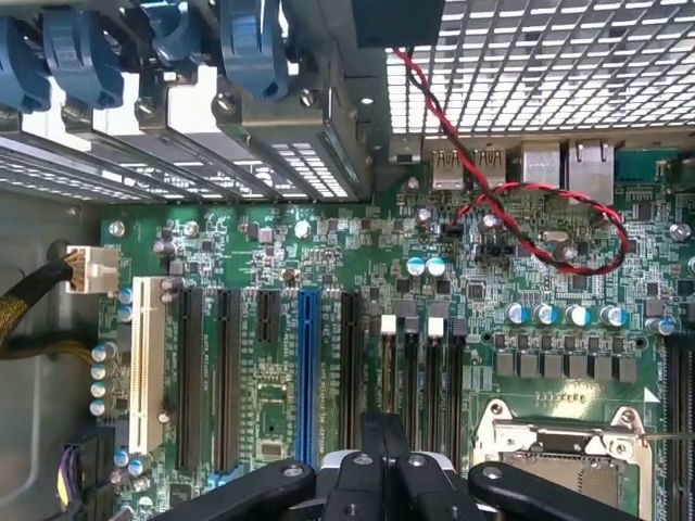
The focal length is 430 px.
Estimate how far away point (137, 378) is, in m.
0.206
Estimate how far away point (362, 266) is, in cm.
20.8
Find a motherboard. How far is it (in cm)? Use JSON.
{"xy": [262, 325], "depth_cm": 20.4}
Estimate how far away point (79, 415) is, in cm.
21.9
